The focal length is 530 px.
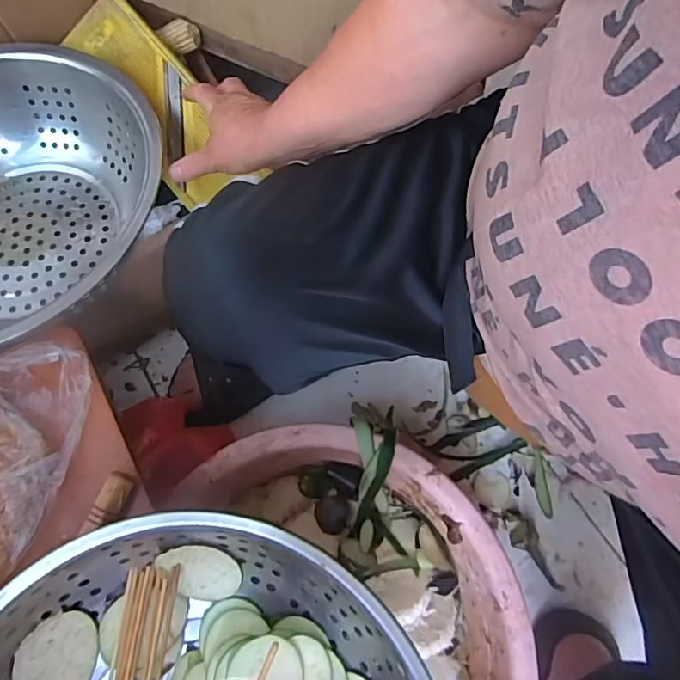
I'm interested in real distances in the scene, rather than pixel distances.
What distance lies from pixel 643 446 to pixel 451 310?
0.176 meters

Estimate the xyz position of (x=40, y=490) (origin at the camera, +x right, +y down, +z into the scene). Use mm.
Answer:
(-244, 117, 439)

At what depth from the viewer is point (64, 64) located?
0.528 m

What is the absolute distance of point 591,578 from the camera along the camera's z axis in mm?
706

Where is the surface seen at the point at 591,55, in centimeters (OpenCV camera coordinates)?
(8.3, -9.6, 17.1)

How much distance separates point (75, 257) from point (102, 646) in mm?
369

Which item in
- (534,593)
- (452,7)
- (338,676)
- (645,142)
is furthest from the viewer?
(534,593)

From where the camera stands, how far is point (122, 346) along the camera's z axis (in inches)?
29.80

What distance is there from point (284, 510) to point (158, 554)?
249mm

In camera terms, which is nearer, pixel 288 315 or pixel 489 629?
pixel 288 315

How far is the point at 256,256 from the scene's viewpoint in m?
0.315

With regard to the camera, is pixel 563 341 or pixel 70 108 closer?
pixel 563 341

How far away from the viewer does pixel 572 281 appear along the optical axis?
0.199 metres

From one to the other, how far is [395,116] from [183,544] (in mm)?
348

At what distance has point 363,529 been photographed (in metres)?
0.620

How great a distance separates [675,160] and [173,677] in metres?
0.471

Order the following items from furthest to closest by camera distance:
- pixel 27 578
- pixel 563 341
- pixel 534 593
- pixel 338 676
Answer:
pixel 534 593 → pixel 338 676 → pixel 27 578 → pixel 563 341

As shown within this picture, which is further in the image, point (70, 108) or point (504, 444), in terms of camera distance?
point (504, 444)

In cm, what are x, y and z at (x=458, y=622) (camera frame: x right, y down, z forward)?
(12.3, 29.4, 63.0)

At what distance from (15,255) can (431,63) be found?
0.493 m

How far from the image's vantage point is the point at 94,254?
1.878 feet

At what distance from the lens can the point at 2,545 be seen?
0.426 m

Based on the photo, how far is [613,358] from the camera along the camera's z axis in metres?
0.204
